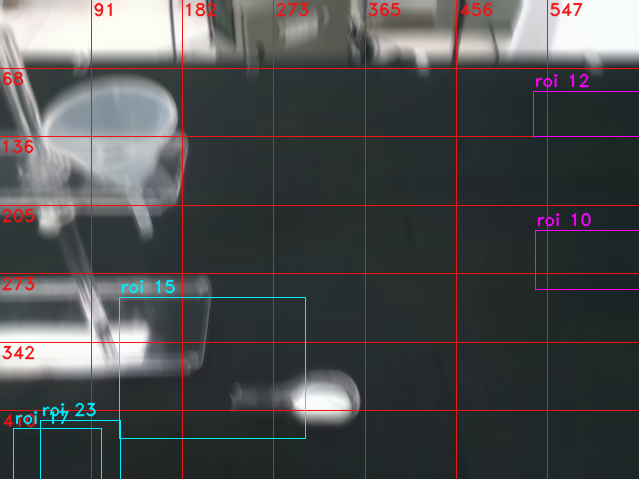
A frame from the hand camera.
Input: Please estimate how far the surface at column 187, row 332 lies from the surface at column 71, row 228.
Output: 14.4 centimeters
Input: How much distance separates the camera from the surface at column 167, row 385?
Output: 52.7 centimeters
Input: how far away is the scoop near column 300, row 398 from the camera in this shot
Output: 51.1 centimeters
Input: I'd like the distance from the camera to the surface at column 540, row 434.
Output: 50.6 centimeters
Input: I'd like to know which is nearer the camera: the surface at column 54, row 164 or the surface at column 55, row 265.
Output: The surface at column 54, row 164
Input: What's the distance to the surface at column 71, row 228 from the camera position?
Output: 48.9 centimeters
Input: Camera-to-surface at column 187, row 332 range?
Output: 56.7 centimeters
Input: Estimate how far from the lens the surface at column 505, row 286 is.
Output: 62.7 centimeters
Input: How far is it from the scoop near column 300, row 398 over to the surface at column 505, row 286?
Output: 25.1 centimeters
